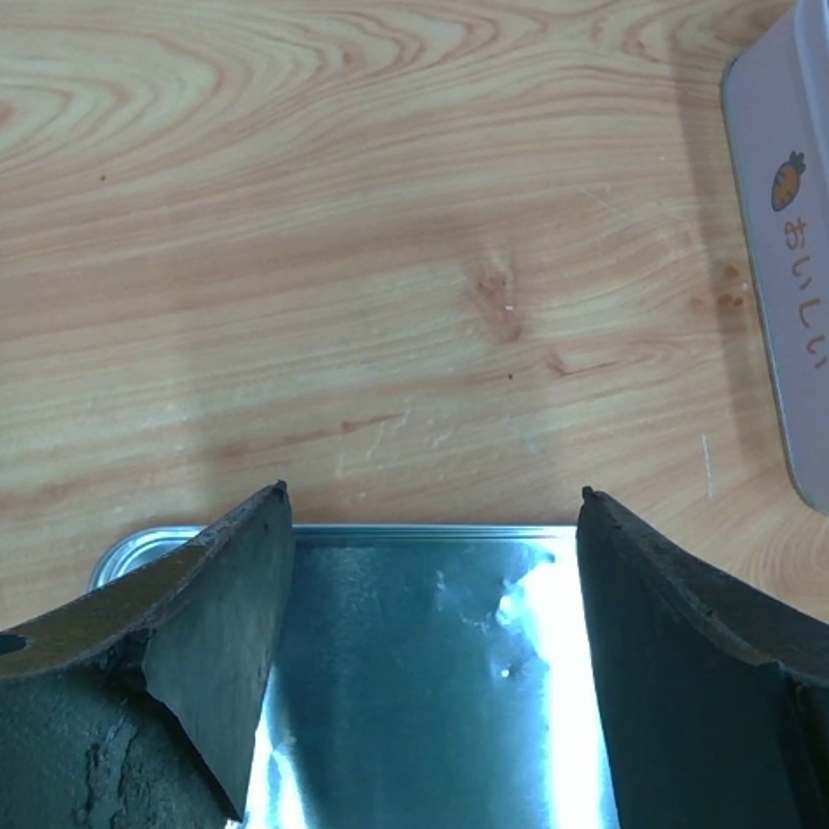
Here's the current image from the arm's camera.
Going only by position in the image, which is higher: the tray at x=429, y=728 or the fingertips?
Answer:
The fingertips are higher in the image.
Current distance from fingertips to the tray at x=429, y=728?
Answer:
Around 127mm to the tray at x=429, y=728.
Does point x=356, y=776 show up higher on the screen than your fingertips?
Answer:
No.
